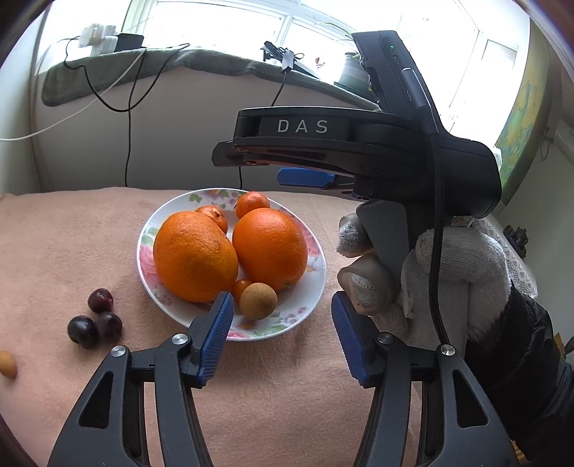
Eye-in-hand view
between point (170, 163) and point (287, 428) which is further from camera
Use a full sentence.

In terms of distance to the camera, between point (170, 163) and point (287, 428) the larger belongs to point (170, 163).

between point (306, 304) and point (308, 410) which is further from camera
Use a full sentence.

In terms of distance to the camera, between point (306, 304) and point (308, 410) the larger belongs to point (306, 304).

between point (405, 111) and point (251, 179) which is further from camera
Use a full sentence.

In terms of distance to the camera, between point (405, 111) and point (251, 179) the larger belongs to point (251, 179).

